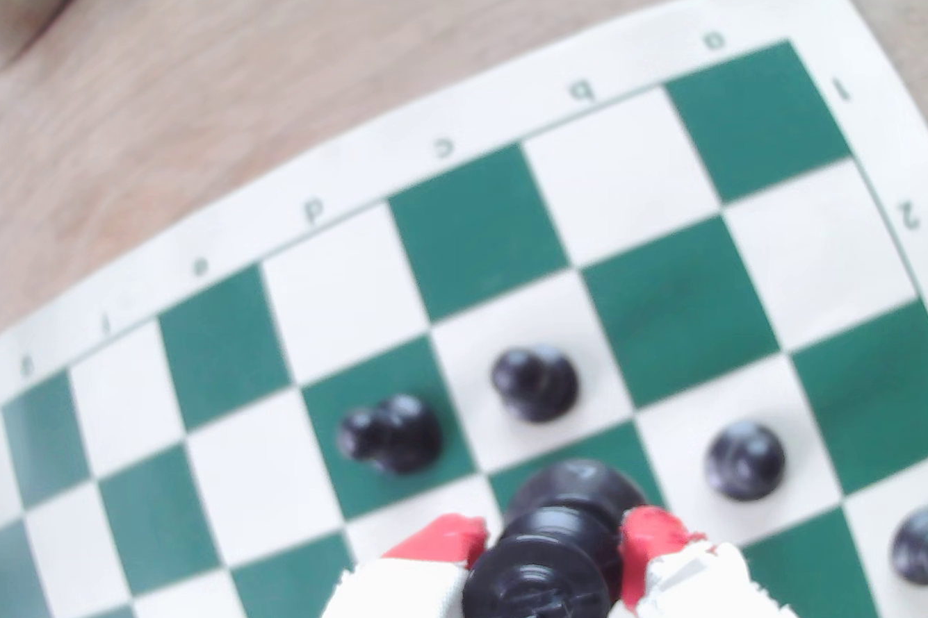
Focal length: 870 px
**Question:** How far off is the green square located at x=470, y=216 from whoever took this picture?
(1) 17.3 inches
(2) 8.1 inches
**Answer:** 2

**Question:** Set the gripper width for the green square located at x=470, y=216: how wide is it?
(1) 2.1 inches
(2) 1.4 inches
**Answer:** 2

